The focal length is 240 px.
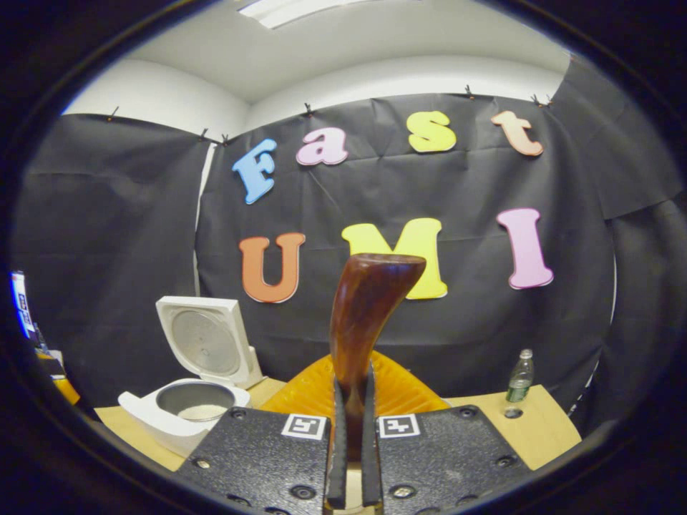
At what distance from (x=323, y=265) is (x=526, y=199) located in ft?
2.638

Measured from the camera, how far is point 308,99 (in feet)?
4.493

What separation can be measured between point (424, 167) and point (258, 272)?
79.8 centimetres

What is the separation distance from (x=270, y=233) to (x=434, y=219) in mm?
634

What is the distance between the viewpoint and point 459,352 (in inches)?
24.25

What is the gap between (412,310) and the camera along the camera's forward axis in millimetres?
701

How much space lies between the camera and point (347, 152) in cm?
87.2

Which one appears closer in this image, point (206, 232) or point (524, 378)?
point (524, 378)

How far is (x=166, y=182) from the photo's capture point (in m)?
0.786

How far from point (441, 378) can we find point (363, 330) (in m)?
0.754

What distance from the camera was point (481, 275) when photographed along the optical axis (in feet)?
2.086

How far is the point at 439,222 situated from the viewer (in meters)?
0.732

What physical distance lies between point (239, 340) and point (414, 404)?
41.3 centimetres

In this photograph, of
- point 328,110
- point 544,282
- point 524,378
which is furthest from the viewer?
point 328,110

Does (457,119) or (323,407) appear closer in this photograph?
(323,407)

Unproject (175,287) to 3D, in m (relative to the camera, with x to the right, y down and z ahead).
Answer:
(-0.764, 0.146, 0.825)

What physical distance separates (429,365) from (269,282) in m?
0.678

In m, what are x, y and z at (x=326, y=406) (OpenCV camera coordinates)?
(-0.008, 0.073, 0.079)

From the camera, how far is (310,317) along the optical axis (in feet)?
2.595

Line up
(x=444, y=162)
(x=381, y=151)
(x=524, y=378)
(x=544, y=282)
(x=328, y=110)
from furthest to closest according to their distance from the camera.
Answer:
1. (x=328, y=110)
2. (x=381, y=151)
3. (x=444, y=162)
4. (x=544, y=282)
5. (x=524, y=378)

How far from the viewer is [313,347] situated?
76.4cm

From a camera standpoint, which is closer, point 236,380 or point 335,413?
point 335,413

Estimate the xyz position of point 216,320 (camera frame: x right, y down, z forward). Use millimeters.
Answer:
(-258, 141, 396)
